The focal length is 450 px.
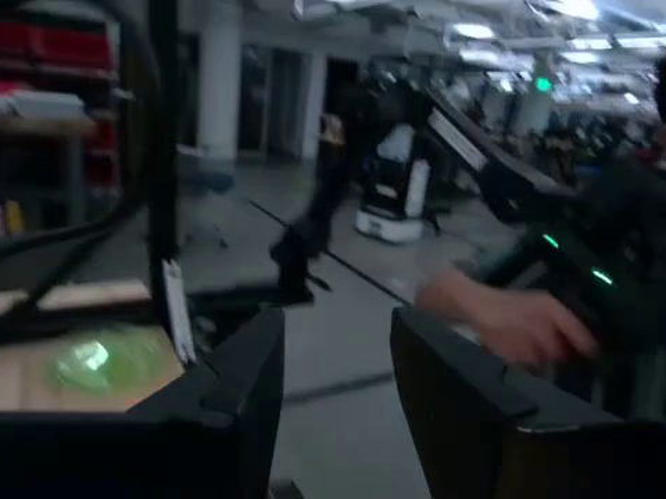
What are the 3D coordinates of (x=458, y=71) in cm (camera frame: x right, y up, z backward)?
(155.6, 222.3, -570.7)

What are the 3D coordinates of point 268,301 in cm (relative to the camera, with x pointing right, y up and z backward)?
(-12.2, -9.7, -83.6)

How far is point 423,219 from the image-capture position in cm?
559.5

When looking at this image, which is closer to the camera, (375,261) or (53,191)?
(53,191)

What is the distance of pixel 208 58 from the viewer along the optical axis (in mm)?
4959

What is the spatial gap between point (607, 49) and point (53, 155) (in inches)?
226.40

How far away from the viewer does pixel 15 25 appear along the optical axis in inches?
130.16

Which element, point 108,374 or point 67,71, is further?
point 67,71

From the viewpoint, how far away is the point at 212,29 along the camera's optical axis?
491.4cm

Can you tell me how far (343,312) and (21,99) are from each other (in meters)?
2.21

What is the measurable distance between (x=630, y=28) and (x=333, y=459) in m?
5.75

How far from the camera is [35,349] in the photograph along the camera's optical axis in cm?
60.2

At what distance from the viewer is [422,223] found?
17.944 ft

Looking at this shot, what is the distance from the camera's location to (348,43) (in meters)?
5.89

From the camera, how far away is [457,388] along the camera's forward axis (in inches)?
2.89

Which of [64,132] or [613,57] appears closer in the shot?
[64,132]

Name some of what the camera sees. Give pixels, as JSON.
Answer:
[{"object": "person", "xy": [636, 277]}]

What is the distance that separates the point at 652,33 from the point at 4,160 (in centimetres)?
634.9
